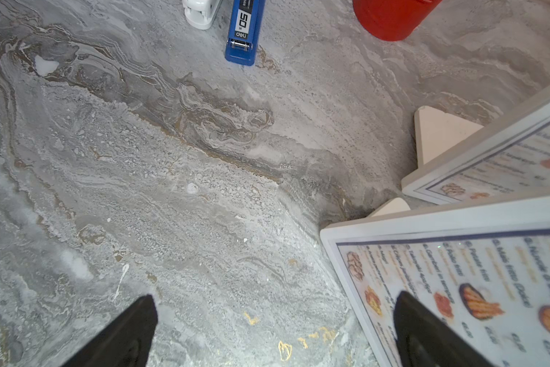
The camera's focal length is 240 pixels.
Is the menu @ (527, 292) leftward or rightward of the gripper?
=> right
